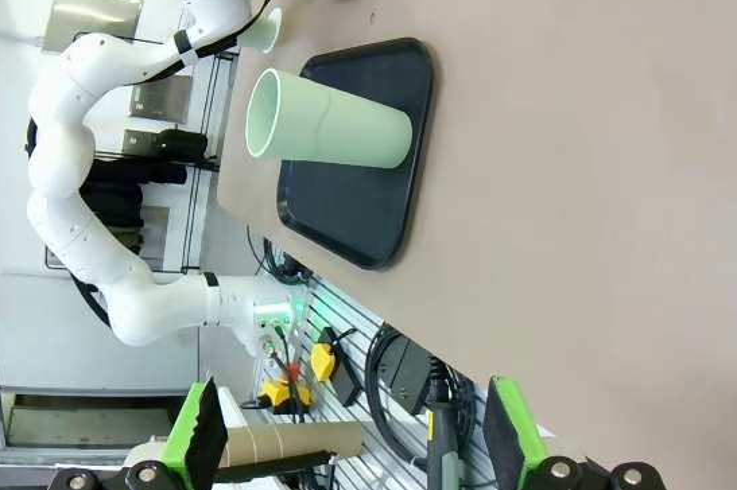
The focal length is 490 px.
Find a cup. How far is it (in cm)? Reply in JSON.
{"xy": [299, 119], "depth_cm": 43.0}
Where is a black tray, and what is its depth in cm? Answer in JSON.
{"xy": [346, 207], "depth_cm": 61.9}
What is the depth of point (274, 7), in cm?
90.9
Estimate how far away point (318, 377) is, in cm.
88.4
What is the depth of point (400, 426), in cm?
73.3
